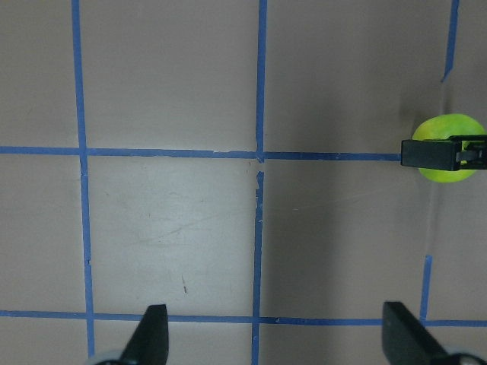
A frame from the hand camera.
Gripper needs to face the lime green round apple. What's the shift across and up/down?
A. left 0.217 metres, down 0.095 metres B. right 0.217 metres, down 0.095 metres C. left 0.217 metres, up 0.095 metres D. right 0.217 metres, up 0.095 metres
D
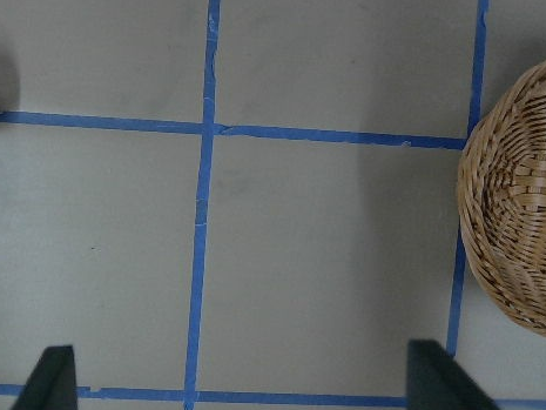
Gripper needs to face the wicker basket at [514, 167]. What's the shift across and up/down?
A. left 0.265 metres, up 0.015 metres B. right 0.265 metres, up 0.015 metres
B
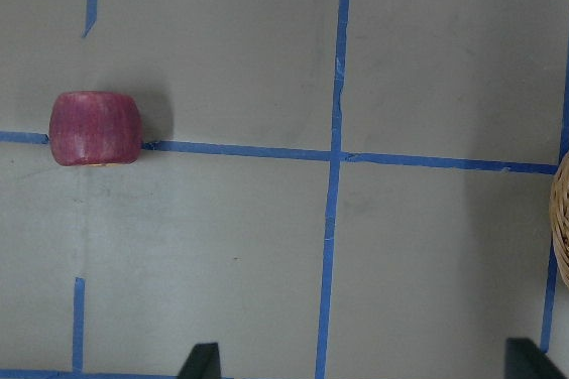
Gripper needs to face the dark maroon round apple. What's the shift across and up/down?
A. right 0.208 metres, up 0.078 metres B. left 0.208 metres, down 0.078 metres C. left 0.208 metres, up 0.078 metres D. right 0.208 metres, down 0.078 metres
C
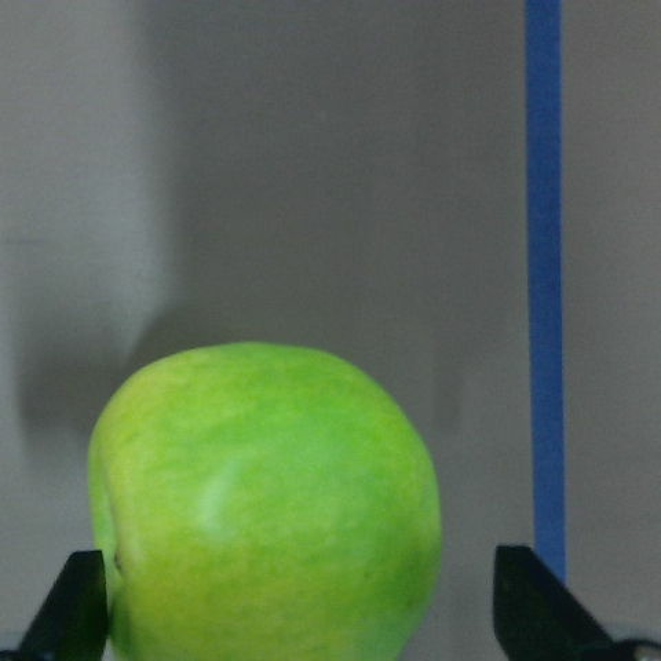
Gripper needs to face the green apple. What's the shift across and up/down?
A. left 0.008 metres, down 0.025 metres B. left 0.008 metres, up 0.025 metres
B
